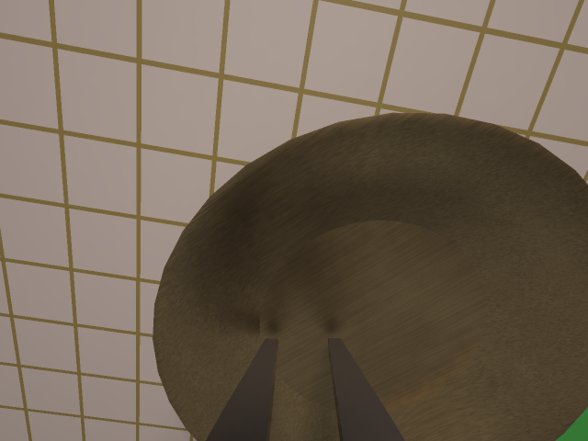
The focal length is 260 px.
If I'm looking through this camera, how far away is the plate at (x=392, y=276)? 0.129 metres
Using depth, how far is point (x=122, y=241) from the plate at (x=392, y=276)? 0.134 metres
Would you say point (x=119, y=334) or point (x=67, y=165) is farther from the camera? point (x=119, y=334)
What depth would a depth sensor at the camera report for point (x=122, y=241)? 0.129 metres
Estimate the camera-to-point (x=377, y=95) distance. 0.110 metres
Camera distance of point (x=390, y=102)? 0.111 metres
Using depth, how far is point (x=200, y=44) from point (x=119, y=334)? 0.150 metres
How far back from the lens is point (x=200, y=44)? 0.105 metres
